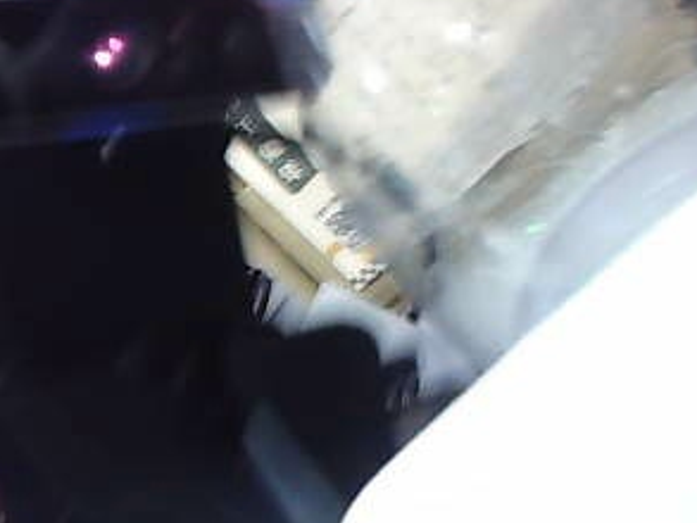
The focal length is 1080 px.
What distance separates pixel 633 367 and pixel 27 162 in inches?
4.26

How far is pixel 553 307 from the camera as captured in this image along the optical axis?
129 millimetres

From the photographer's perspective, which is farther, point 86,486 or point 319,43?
point 86,486

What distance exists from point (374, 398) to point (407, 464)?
0.071m

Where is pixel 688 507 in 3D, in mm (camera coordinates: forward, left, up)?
(120, -39, -28)

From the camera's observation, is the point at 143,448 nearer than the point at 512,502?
No

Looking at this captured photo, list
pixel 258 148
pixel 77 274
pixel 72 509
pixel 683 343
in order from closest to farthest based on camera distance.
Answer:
pixel 683 343
pixel 72 509
pixel 77 274
pixel 258 148

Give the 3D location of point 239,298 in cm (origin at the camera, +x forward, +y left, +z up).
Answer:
(21.4, 2.1, -0.7)

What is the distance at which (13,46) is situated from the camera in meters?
0.173

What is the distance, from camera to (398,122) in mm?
131

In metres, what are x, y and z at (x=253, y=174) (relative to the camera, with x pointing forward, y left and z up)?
(0.448, 0.038, 0.035)

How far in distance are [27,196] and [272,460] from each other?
0.060 m

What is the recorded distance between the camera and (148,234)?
19.9 centimetres

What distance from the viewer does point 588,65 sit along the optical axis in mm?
125

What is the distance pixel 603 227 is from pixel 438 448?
0.108ft

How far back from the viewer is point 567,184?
128 millimetres

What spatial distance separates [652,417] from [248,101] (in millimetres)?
100

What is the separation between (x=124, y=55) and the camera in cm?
18.0

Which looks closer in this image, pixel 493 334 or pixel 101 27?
pixel 493 334

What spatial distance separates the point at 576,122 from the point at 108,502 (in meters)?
0.091

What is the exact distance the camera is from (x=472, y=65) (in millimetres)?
125

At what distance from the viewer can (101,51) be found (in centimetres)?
17.8

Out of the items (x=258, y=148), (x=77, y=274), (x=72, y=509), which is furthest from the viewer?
(x=258, y=148)
